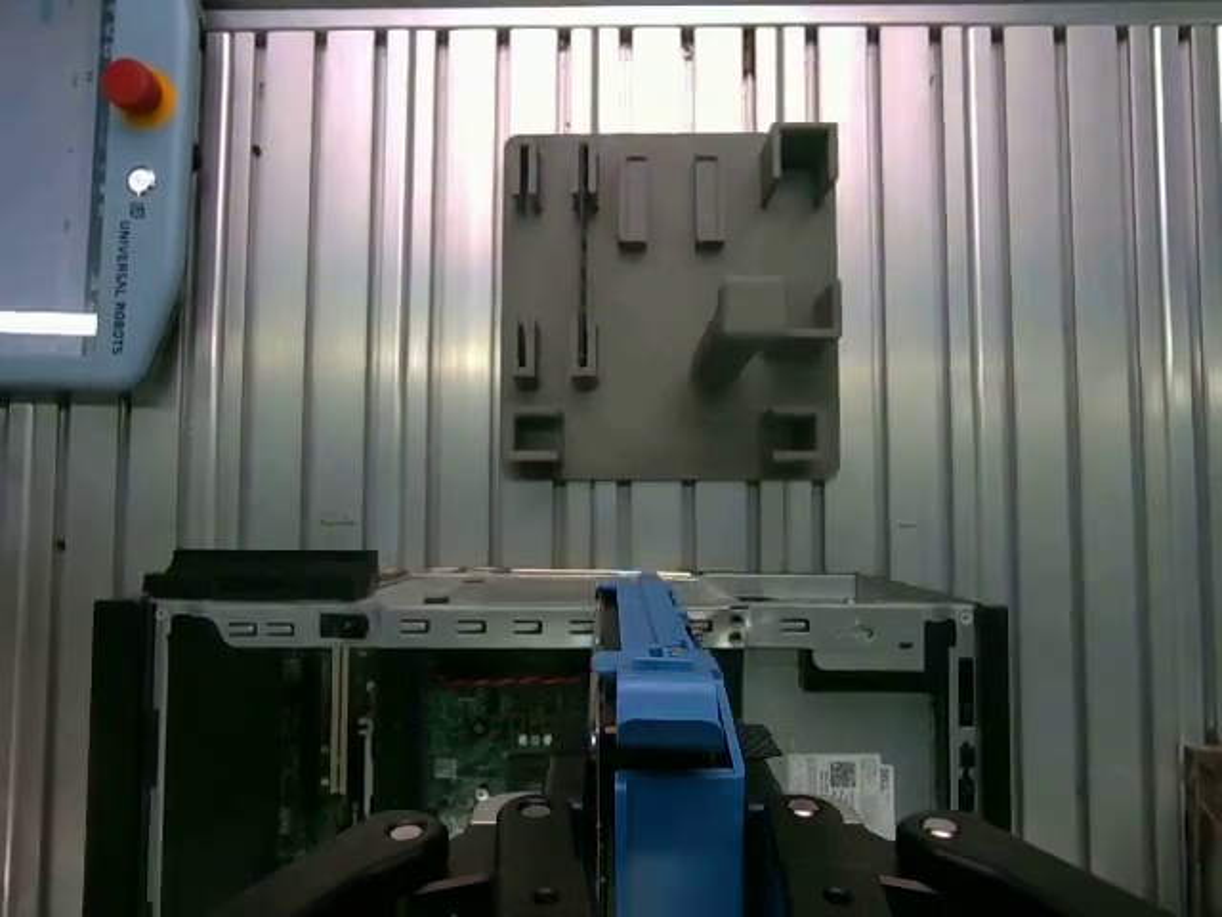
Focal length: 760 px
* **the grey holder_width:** 0.201 meters
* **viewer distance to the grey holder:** 0.471 meters
